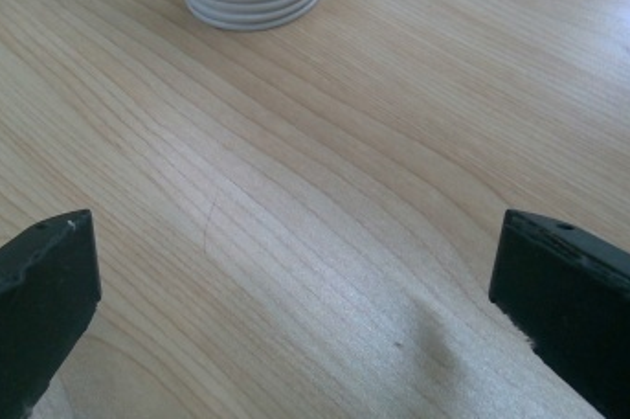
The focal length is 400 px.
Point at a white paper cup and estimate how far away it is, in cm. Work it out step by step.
Position in the image: (243, 4)
Edges: (188, 4), (313, 4)
Size in the image = 313 − 188 = 125 px
True size ≈ 6.0 cm
Distance = focal length × true size ÷ size in the image = 400 × 6.0 ÷ 125 = 19.2 cm
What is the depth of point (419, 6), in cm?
18.8
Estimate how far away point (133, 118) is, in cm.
16.7
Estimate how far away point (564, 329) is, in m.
0.071
